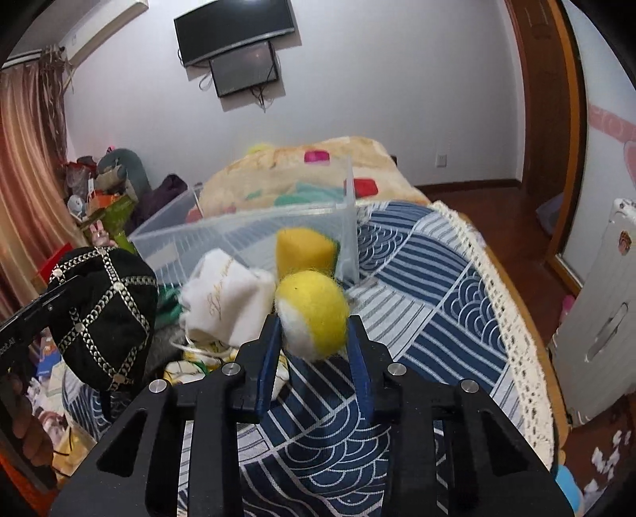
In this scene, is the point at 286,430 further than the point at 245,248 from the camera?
No

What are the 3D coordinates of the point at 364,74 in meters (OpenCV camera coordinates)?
(0.332, -1.170, 1.160)

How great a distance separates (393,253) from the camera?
237mm

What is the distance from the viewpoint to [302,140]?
1.44 m

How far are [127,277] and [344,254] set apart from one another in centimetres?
17.6

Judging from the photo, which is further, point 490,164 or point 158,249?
point 490,164

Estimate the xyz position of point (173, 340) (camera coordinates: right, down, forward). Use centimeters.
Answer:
(-10.8, 5.9, 16.5)

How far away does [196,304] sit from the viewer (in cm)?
16.2

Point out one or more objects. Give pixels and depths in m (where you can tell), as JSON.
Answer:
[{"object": "white suitcase", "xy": [596, 318]}, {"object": "yellow sponge", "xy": [304, 250], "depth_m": 0.161}, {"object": "white pouch", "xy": [228, 302], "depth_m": 0.159}]

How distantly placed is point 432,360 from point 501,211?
5.755 ft

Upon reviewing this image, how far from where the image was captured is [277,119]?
1344 mm

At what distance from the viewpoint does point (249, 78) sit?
1111 mm

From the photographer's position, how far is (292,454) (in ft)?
0.35

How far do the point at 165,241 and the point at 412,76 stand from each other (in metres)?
1.70

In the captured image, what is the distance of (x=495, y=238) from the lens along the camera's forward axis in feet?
3.66

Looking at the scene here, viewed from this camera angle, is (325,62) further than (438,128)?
No

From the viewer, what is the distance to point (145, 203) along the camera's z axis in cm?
80.7

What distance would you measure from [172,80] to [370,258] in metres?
1.78
